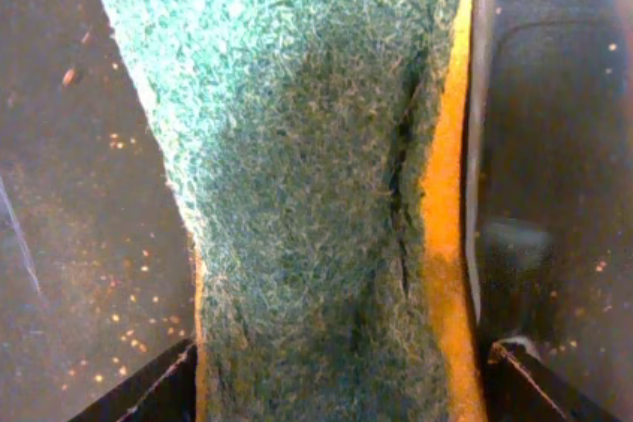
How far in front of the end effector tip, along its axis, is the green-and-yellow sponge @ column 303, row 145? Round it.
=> 1 cm.
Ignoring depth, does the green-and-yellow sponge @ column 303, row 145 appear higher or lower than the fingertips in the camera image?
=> Higher.
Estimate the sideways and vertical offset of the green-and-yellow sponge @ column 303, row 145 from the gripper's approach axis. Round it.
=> Left: 1 cm / up: 4 cm.
